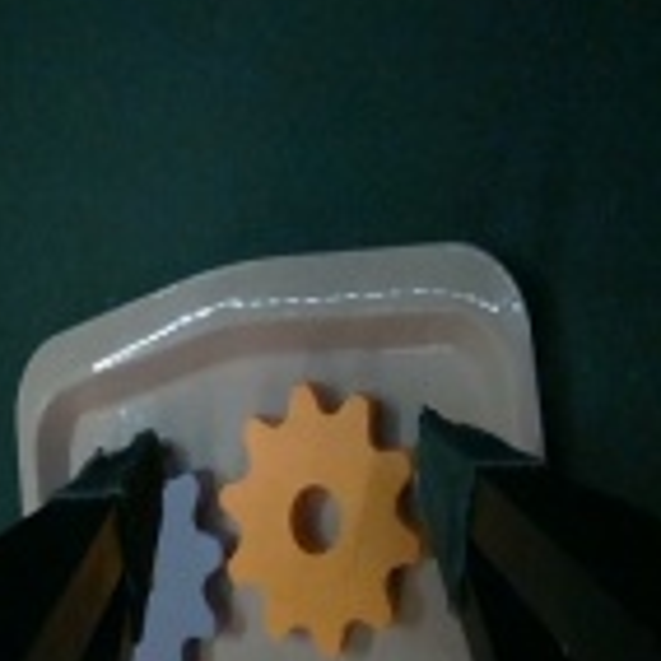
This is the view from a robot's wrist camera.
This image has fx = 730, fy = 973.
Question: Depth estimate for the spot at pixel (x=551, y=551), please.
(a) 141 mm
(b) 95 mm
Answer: (b) 95 mm

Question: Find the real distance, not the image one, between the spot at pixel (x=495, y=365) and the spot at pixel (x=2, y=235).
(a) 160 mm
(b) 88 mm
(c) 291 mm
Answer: (a) 160 mm

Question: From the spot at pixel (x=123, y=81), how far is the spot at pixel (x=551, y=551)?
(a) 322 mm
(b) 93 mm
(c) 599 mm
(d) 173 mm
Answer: (d) 173 mm

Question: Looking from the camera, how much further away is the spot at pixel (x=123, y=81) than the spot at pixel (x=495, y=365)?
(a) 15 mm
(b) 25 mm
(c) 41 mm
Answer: (c) 41 mm

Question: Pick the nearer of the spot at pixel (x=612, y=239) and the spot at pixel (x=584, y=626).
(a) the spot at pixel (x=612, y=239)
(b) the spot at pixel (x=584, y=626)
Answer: (b) the spot at pixel (x=584, y=626)

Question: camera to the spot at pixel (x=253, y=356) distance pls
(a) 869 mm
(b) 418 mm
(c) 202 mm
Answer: (c) 202 mm

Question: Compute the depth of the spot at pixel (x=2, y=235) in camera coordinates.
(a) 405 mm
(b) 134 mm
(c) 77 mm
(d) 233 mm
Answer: (d) 233 mm

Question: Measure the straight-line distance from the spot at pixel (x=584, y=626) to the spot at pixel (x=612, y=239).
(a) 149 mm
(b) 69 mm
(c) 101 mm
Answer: (c) 101 mm

